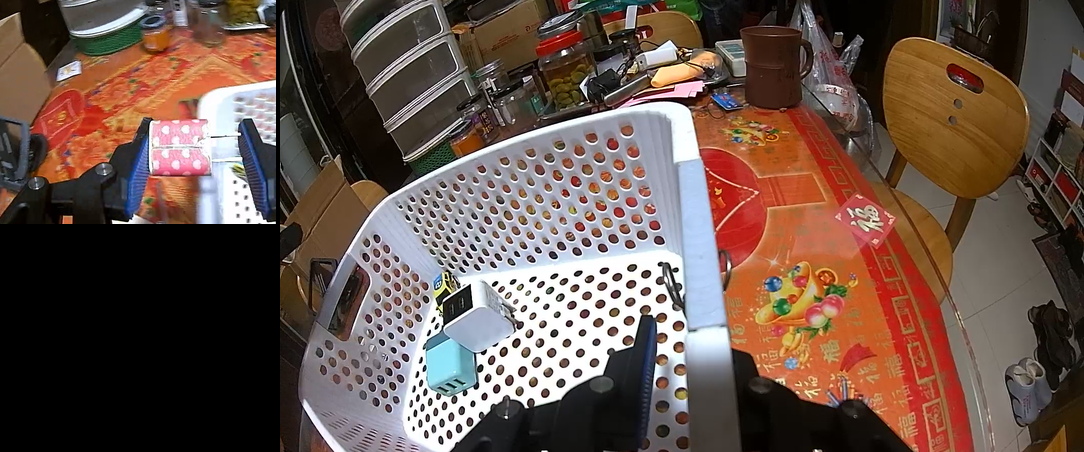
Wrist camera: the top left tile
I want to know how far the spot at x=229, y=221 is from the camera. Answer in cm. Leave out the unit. 24
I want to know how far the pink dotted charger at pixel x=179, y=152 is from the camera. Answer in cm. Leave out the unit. 11
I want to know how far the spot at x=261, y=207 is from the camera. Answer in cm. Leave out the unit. 7
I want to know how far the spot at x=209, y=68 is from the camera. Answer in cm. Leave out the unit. 45
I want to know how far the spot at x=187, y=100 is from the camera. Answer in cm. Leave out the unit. 41
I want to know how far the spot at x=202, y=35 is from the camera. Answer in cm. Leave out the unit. 50
